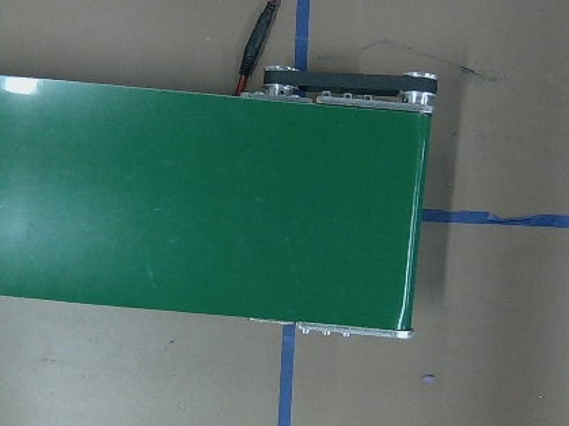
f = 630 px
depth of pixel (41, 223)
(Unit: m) Its depth is about 0.435 m.
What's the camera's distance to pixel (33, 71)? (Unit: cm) It's roughly 49.8 cm from the lens.
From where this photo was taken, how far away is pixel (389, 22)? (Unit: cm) Around 49.2 cm.
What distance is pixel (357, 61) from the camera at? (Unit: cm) Roughly 49.4 cm.
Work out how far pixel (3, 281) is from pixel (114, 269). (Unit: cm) I get 7.7 cm.
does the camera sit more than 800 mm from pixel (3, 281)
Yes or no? No
